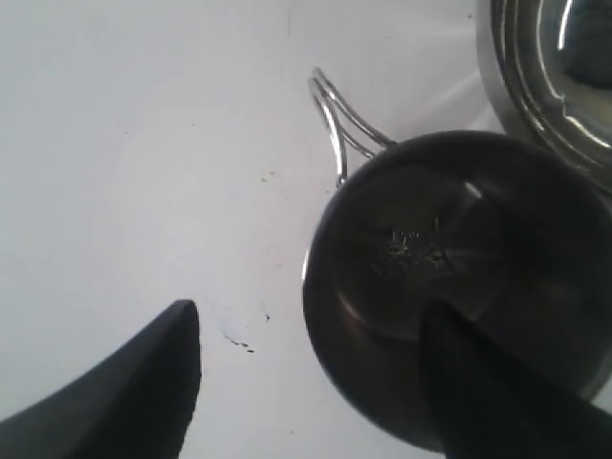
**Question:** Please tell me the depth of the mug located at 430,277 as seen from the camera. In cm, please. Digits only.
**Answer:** 19.5

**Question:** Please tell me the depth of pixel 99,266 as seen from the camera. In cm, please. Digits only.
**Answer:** 21.8

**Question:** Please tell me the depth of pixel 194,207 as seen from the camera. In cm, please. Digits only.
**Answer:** 21.6

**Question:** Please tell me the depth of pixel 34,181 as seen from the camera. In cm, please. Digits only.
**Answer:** 22.2

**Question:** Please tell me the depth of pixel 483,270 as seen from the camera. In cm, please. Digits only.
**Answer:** 19.2

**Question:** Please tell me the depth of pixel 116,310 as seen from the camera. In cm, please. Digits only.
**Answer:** 21.7

